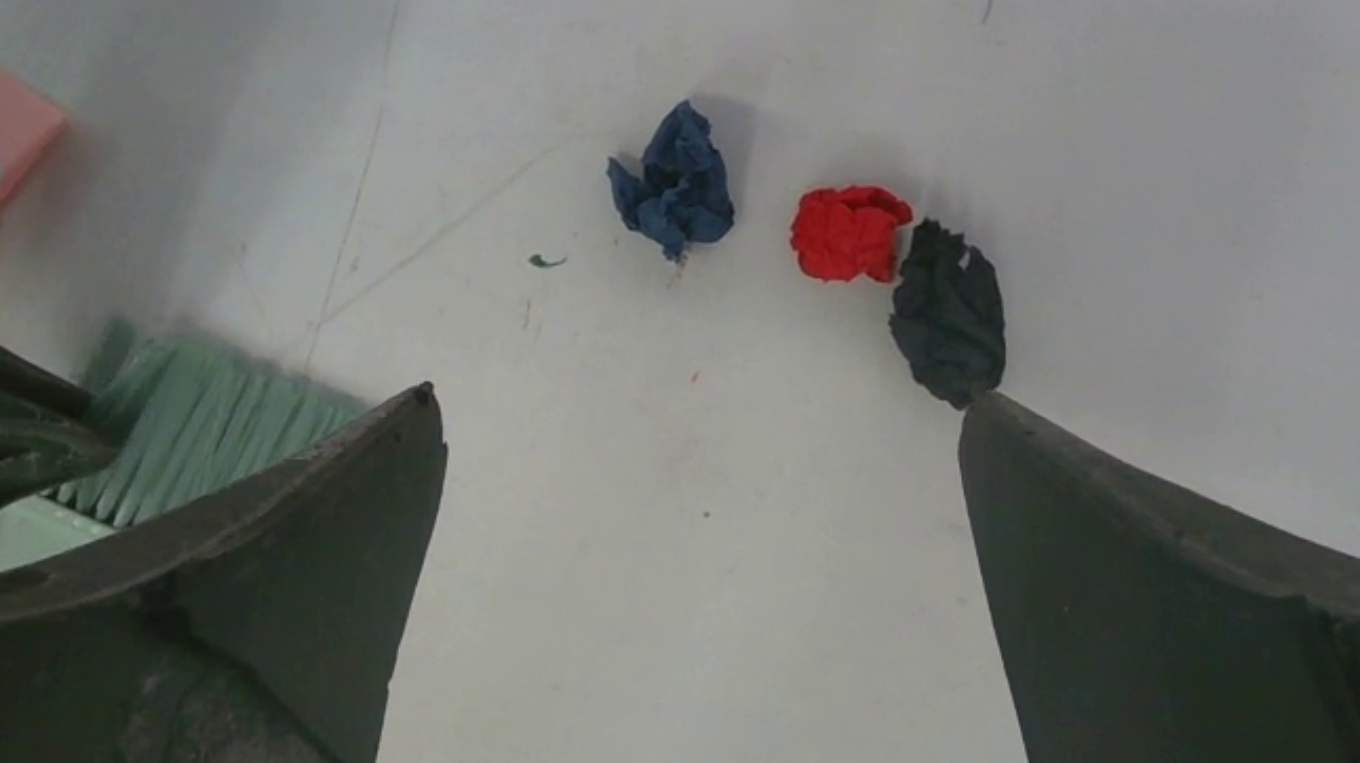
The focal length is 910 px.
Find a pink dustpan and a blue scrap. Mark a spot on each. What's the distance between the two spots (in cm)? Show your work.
Pink dustpan: at (22, 123), depth ≈ 31.2 cm
Blue scrap: at (673, 203), depth ≈ 27.2 cm
Offset across the image ≈ 23.0 cm
Depth offset = 31.2 - 27.2 = 4.0 cm
Distance = √(offset across the image² + depth offset²) = √(23.0² + 4.0²) = 23.3 cm
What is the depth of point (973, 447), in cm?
14.0
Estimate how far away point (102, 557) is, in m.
0.080
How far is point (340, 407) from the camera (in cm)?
29.7
